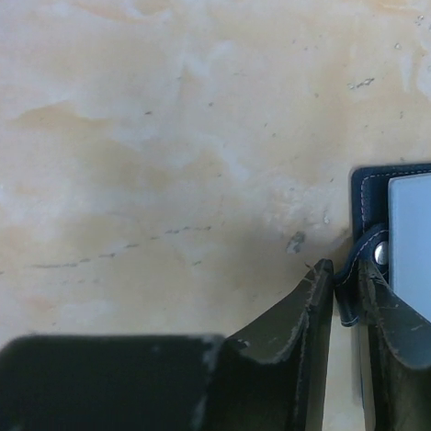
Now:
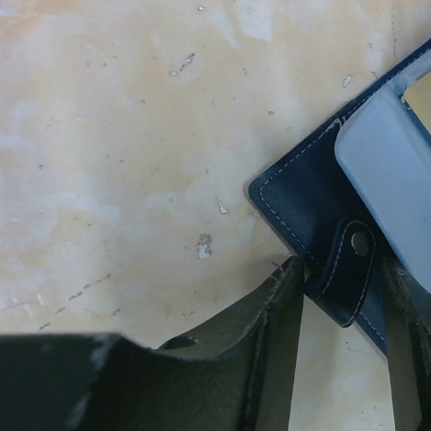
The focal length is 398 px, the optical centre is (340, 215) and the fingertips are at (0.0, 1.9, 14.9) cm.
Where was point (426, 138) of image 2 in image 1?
out of view
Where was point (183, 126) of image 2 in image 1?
[334, 132]
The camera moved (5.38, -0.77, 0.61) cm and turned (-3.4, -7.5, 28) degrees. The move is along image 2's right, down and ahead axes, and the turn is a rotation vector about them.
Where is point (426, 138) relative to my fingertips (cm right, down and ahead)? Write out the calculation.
Same point in image 1: out of view, so can't triangulate
Estimated depth: about 15.8 cm
Right of the camera = (x - centre x) * depth / focal length = (426 - 340) * 15.8 / 398 = 3.4 cm
Down from the camera = (y - centre y) * depth / focal length = (138 - 215) * 15.8 / 398 = -3.1 cm
From the fingertips = (right, down, depth) - fingertips = (3.4, -3.1, 15.8) - (0.0, 1.9, 14.9) = (3.4, -5.0, 0.9) cm
Would the fingertips close on that exact spot? no
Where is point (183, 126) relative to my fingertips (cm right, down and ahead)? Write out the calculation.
Same point in image 1: (334, 132)
Lens distortion: small
Corrected for the turn = (334, 132) rotated by (3.4, 7.5, -28) degrees = (340, 108)
Disparity in x = 340 - 183 = 157 px
Pixels from centre = 340 - 340 = 0 px
Depth = (focal length * move right - pixels from centre * move ahead) / disparity = (398 * 5.38 - 0 * 0.61) / 157 = (2141.24 - 0) / 157 = 2141.24 / 157 = 13.6 cm
Right of the camera = (x - centre x) * depth / focal length = (183 - 340) * 13.6 / 398 = -5.4 cm
Down from the camera = (y - centre y) * depth / focal length = (126 - 215) * 13.6 / 398 = -3.0 cm
From the fingertips = (right, down, depth) - fingertips = (-5.4, -3.0, 13.6) - (0.0, 1.9, 14.9) = (-5.4, -4.9, -1.3) cm
Would the fingertips close on that exact spot? no
